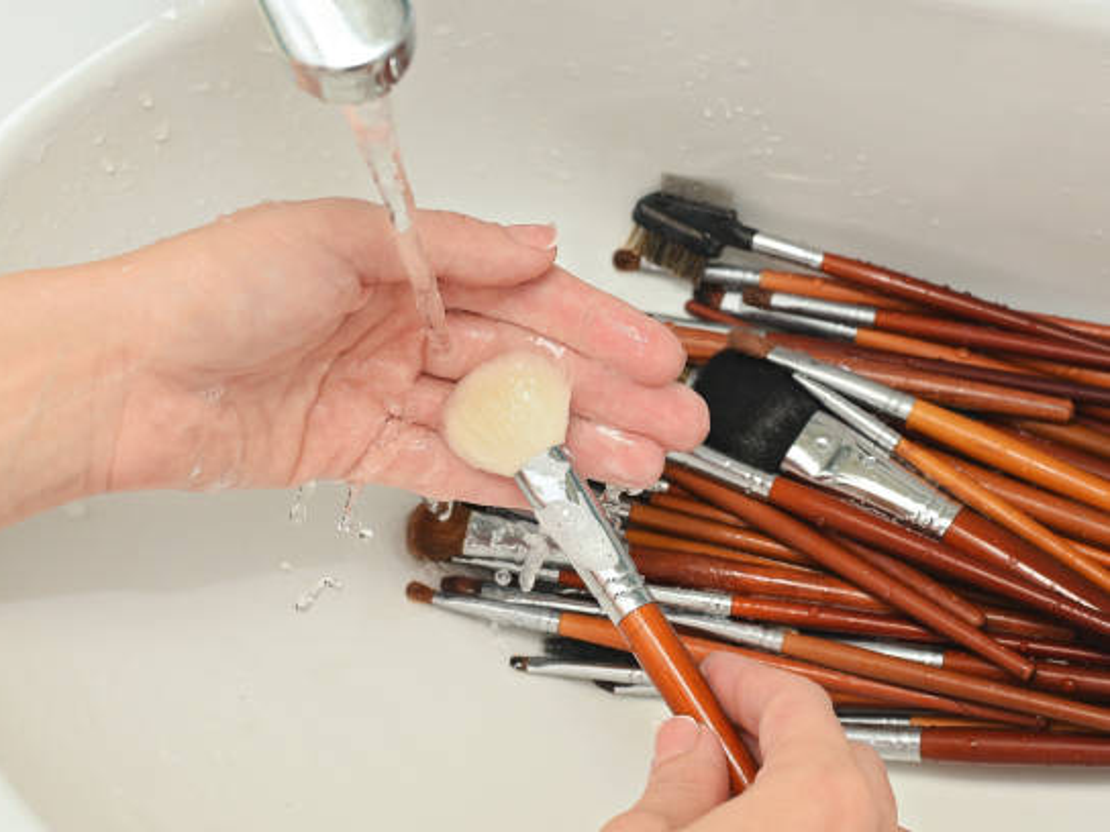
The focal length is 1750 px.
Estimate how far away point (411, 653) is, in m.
0.522
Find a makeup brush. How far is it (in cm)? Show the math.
Pixel: (707, 649)
Edges: (413, 594), (1037, 722)
Size in pixels = sqrt((1037 - 413)**2 + (722 - 594)**2) = 637 px
Real size ~ 18.8 cm
Distance from the camera = focal length * real size / size in pixels = 1750 * 18.8 / 637 = 51.6 cm
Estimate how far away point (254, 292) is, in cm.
43.5
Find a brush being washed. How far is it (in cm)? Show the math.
Pixel: (566, 508)
Edges: (480, 366), (745, 786)
Size in pixels = sqrt((745 - 480)**2 + (786 - 366)**2) = 497 px
Real size ~ 13.1 cm
Distance from the camera = focal length * real size / size in pixels = 1750 * 13.1 / 497 = 46.1 cm
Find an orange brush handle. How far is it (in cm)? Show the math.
Pixel: (684, 686)
Edges: (631, 612), (751, 782)
Size in pixels = sqrt((751 - 631)**2 + (782 - 612)**2) = 208 px
Real size ~ 5.0 cm
Distance from the camera = focal length * real size / size in pixels = 1750 * 5.0 / 208 = 42.1 cm
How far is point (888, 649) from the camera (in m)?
0.523
